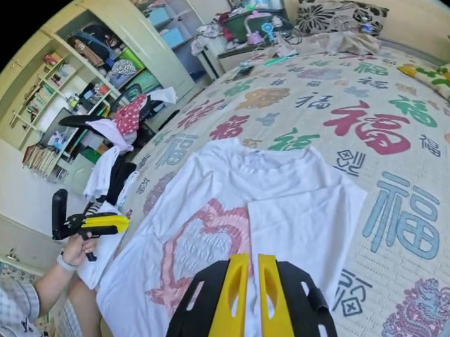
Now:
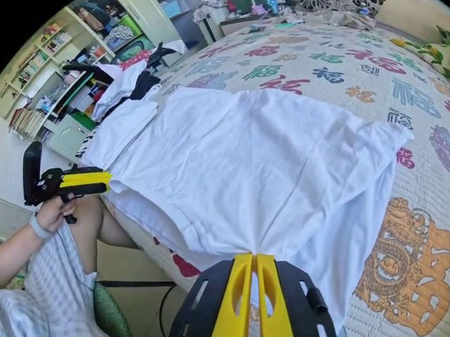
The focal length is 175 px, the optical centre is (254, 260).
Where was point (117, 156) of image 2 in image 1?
[102, 275]
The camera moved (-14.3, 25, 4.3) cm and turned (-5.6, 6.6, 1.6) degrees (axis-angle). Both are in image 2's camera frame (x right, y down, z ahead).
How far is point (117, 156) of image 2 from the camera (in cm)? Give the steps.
Match in image 1: (102, 275)
Lens distortion: too large to triangulate
Depth by eye: about 28.0 cm
